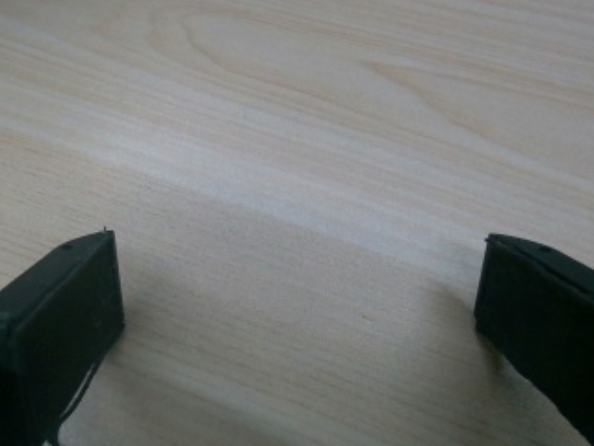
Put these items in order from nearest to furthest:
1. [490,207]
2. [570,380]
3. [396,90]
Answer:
[570,380], [490,207], [396,90]

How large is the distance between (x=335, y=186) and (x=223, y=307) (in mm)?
47

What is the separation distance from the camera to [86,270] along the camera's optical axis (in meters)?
0.064

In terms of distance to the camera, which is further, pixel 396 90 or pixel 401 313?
pixel 396 90

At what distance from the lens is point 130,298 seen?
9.8cm

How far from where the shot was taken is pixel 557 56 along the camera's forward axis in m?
0.151

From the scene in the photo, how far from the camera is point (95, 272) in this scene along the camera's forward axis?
0.067 meters

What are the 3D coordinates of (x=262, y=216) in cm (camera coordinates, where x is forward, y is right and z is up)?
(11.1, -1.0, 0.2)

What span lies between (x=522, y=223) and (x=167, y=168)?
0.333 feet

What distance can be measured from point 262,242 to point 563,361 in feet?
0.221

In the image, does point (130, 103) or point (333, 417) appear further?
point (130, 103)

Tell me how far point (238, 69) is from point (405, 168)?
66mm

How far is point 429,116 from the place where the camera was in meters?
0.133

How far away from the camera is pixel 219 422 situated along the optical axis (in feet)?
0.283

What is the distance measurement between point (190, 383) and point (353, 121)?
90 mm

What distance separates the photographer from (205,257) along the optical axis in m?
0.104

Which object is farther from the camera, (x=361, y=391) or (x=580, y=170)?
(x=580, y=170)

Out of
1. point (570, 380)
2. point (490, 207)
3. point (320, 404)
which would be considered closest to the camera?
point (570, 380)

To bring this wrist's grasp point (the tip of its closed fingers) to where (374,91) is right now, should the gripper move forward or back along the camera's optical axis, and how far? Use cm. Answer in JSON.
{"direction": "forward", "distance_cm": 2.4}

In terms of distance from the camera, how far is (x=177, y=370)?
9.0 centimetres

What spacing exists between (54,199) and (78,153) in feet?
0.055

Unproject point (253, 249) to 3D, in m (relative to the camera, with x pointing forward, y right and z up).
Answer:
(0.106, -0.012, -0.007)

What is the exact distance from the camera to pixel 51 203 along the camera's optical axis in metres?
0.108

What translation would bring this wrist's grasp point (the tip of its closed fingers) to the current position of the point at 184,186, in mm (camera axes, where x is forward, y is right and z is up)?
(1, -32, 17)

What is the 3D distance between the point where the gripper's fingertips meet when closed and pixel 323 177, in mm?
22

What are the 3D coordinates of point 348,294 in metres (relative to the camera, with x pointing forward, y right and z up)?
(0.103, 0.012, -0.018)

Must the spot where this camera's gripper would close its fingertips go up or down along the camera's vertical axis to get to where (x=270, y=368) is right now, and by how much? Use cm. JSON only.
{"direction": "down", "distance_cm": 2.7}
